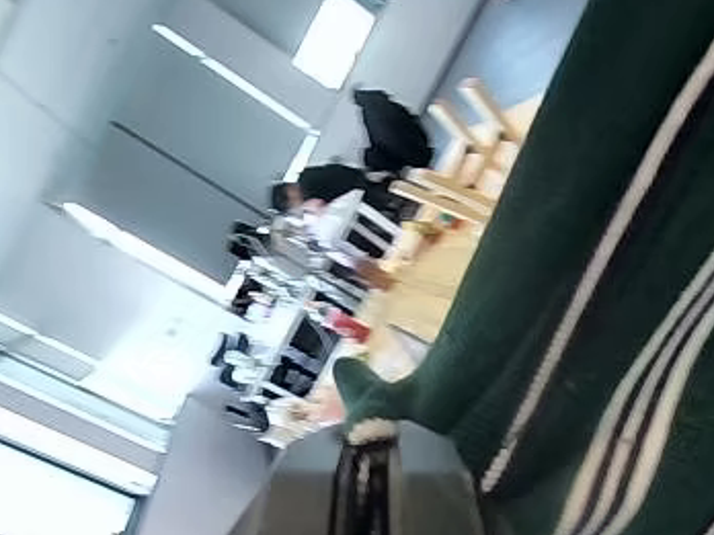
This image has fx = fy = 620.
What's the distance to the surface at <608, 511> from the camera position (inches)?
Around 3.7 inches.
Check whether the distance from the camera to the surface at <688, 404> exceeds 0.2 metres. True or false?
False
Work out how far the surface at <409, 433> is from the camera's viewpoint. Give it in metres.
Somewhere near 0.080 metres.
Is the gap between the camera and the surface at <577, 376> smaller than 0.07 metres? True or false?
False
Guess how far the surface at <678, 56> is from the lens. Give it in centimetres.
That's 8.5 centimetres.
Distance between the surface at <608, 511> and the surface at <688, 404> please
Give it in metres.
Looks like 0.021 metres.
